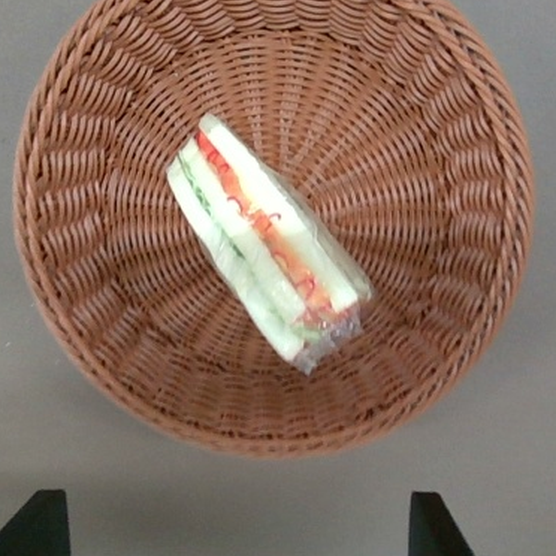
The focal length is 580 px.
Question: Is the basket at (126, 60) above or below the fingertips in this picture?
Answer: Above

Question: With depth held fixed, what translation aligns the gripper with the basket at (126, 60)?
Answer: 7.7 cm to the left / 16.6 cm up

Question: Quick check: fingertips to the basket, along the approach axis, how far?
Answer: About 19.1 cm

